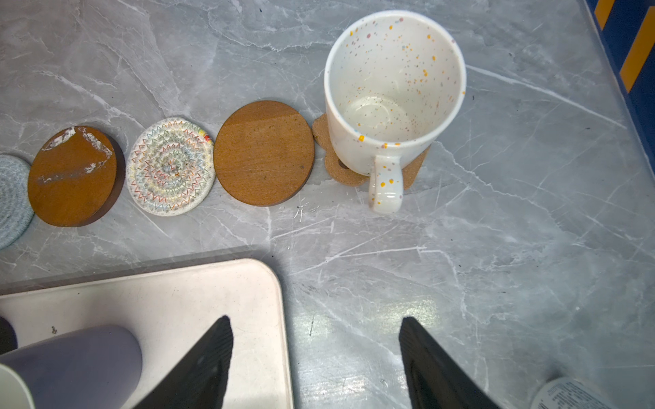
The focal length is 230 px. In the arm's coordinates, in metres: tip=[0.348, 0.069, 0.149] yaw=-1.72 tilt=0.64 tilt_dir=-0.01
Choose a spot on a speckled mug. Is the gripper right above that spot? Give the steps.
Speckled mug: at (393, 89)
Spot straight below the gripper: (332, 276)
Offset right in the image ≈ 0.063 m
Offset up in the image ≈ 0.166 m
Image right, in the arm's axes = (cos(yaw), sin(yaw)) = (cos(-1.72), sin(-1.72)) = (-0.149, -0.989)
Image up, in the arm's axes = (-sin(yaw), cos(yaw)) = (0.989, -0.149)
Move = offset right · image right + offset up · image up = 0.063 · (-0.149, -0.989) + 0.166 · (0.989, -0.149) = (0.155, -0.087) m
Target = tip + move = (0.348, 0.069) + (0.155, -0.087) = (0.503, -0.018) m
Distance to move = √(0.155² + (-0.087)²) = 0.178 m
Lined up (within 0.02 m)? 0.178 ≥ 0.02, so no
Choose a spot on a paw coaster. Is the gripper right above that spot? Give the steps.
Paw coaster: at (333, 166)
Spot straight below the gripper: (332, 276)
Offset right in the image ≈ 0.002 m
Offset up in the image ≈ 0.105 m
Image right, in the arm's axes = (cos(yaw), sin(yaw)) = (cos(-1.72), sin(-1.72)) = (-0.149, -0.989)
Image up, in the arm's axes = (-sin(yaw), cos(yaw)) = (0.989, -0.149)
Move = offset right · image right + offset up · image up = 0.002 · (-0.149, -0.989) + 0.105 · (0.989, -0.149) = (0.104, -0.018) m
Target = tip + move = (0.348, 0.069) + (0.104, -0.018) = (0.452, 0.051) m
Distance to move = √(0.104² + (-0.018)²) = 0.106 m
Lined up (within 0.02 m)? 0.106 ≥ 0.02, so no
